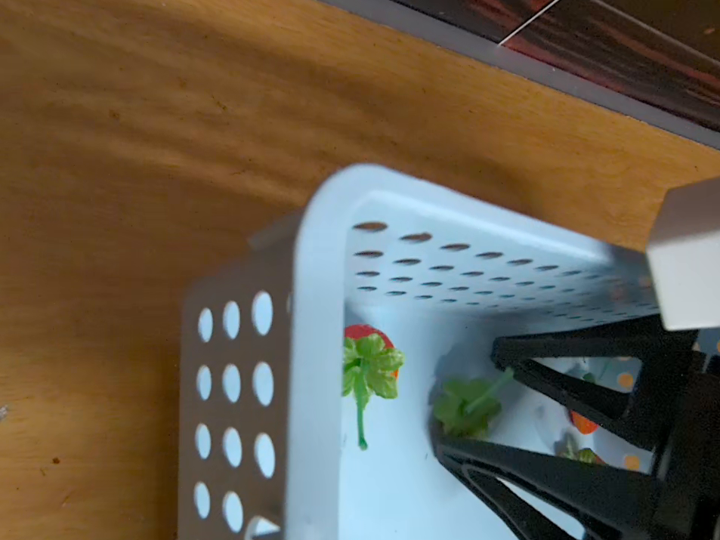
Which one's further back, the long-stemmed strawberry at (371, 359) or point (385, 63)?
That would be point (385, 63).
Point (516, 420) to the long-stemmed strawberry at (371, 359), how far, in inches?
Somewhere around 4.0 inches.
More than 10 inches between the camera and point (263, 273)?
no
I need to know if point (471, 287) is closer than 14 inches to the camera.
yes
